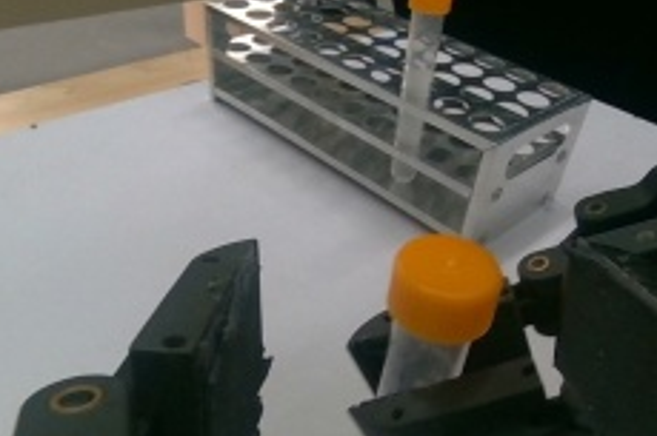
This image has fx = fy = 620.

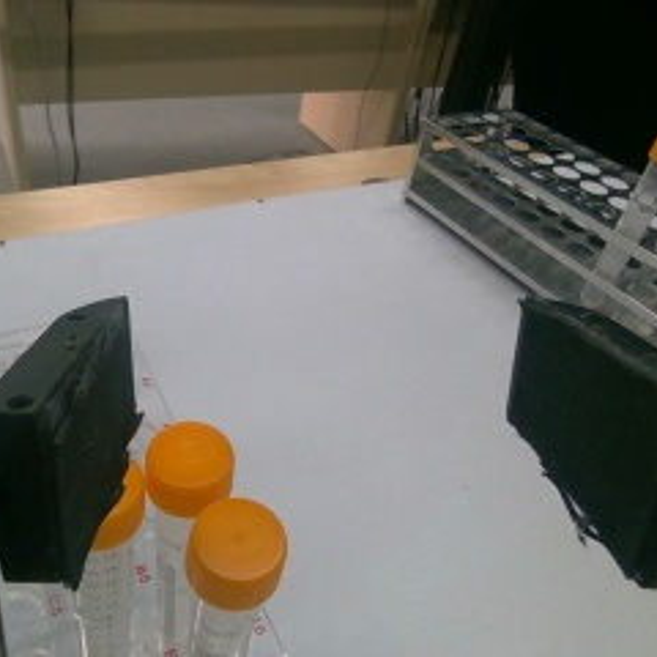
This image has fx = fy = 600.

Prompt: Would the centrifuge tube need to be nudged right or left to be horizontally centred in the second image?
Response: right

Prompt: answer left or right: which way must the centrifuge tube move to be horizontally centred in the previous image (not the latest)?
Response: left

